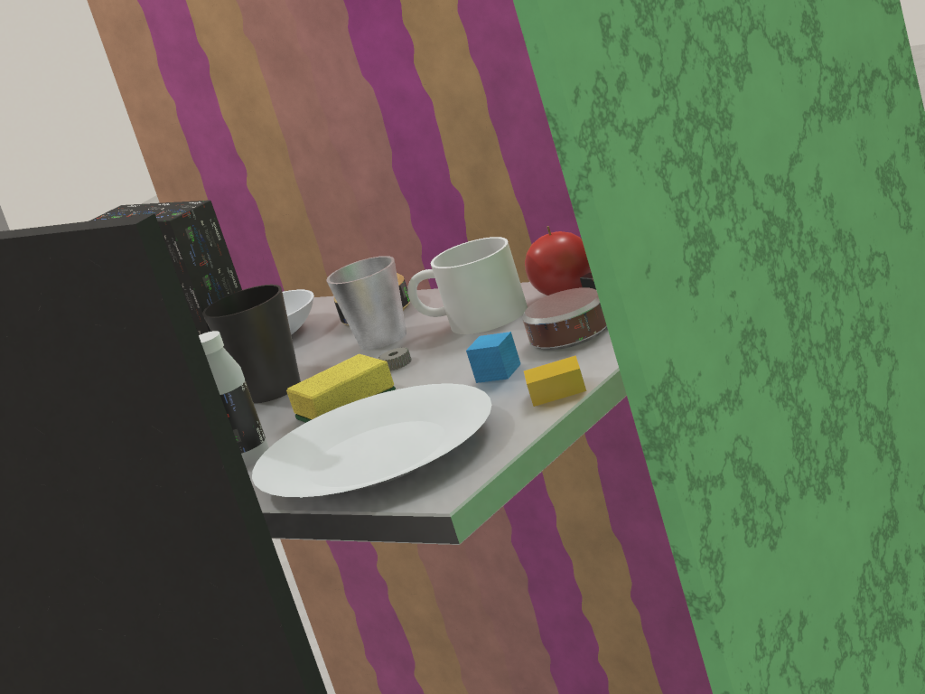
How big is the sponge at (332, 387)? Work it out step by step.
Physical size ~ 10.4 cm
Edge pixels: (291, 403), (388, 367)
Size in pixels = sqrt((388 - 291)**2 + (403 - 367)**2) = 103 px
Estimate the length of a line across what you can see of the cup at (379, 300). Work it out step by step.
Physical size ~ 6.6 cm
Edge pixels: (342, 313), (399, 294)
Size in pixels = sqrt((399 - 342)**2 + (313 - 294)**2) = 60 px
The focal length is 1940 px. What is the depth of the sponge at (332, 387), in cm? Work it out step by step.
Distance = focal length * physical size / size in pixels = 1940 * 10.4 / 103 = 195.9 cm
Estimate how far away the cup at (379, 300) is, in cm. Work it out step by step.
Distance = focal length * physical size / size in pixels = 1940 * 6.6 / 60 = 213.4 cm
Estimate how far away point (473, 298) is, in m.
2.057
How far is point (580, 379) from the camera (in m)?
1.809
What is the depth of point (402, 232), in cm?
264.4
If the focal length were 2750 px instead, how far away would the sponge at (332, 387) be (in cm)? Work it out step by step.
Distance = focal length * physical size / size in pixels = 2750 * 10.4 / 103 = 277.7 cm
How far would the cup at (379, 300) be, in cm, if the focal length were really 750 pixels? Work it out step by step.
Distance = focal length * physical size / size in pixels = 750 * 6.6 / 60 = 82.5 cm
